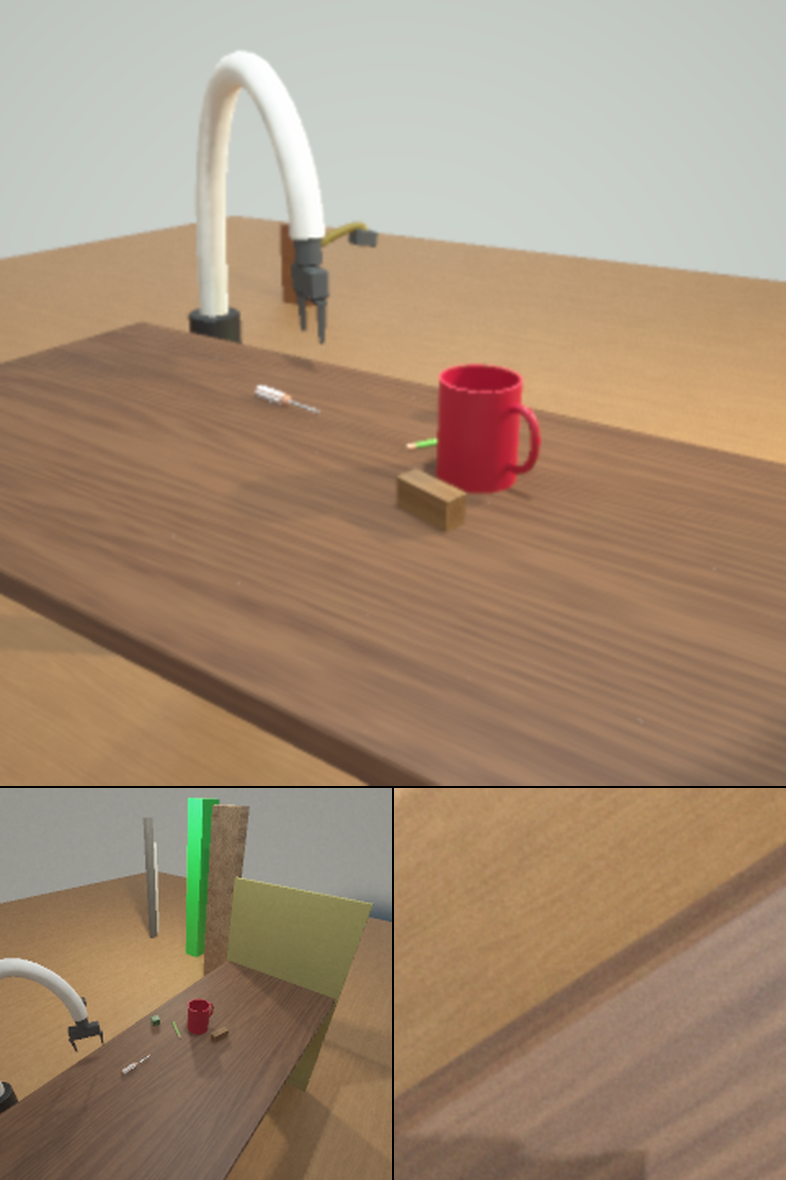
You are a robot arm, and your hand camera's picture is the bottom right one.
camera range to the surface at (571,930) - 88.0 centimetres
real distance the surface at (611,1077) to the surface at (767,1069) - 3.8 centimetres
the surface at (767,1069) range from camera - 18.9 centimetres
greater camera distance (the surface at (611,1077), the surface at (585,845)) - the surface at (585,845)
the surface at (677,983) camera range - 18.1 centimetres
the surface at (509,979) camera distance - 88.6 centimetres
